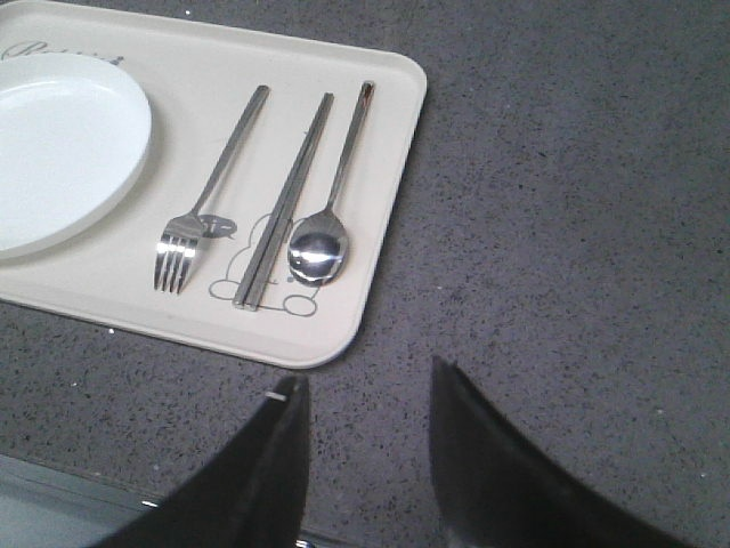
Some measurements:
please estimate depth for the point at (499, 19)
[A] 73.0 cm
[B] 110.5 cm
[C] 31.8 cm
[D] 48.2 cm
[D] 48.2 cm
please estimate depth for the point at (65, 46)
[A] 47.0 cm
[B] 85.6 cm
[A] 47.0 cm
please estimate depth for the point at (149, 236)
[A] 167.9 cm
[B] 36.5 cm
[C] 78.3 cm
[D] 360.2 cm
[B] 36.5 cm
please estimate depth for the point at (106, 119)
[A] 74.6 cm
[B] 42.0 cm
[B] 42.0 cm
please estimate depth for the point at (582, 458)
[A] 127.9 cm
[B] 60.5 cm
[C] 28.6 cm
[C] 28.6 cm
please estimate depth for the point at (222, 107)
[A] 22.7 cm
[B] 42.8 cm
[B] 42.8 cm
